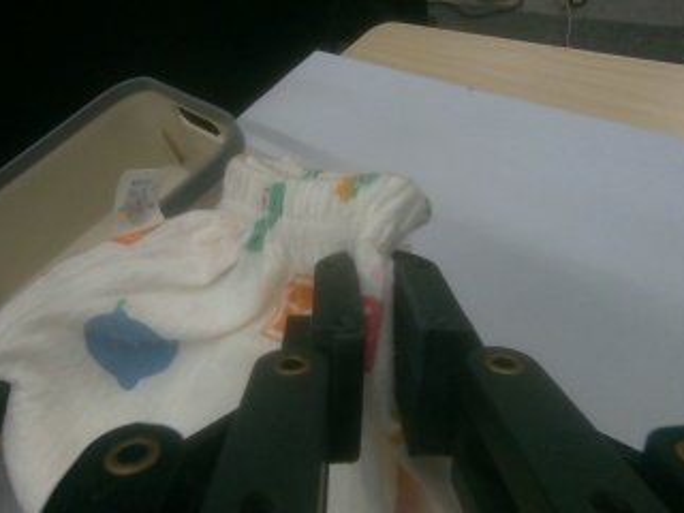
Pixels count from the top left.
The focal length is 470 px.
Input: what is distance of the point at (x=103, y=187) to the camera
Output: 16.8 inches
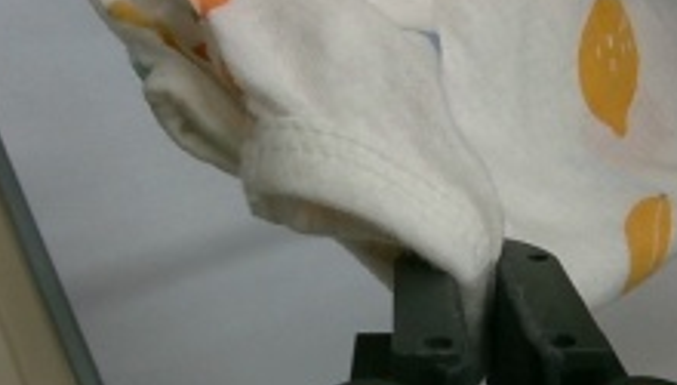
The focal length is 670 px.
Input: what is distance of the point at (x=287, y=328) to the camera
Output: 10.5 inches
